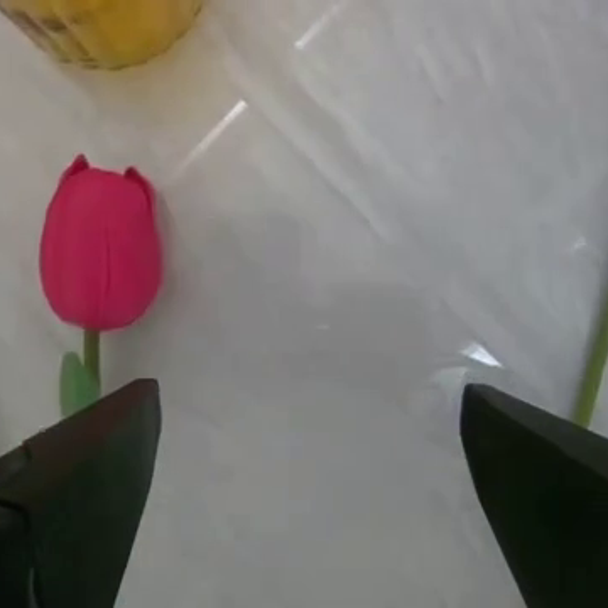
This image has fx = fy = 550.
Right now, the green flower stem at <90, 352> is 7.8 centimeters from the gripper tips.
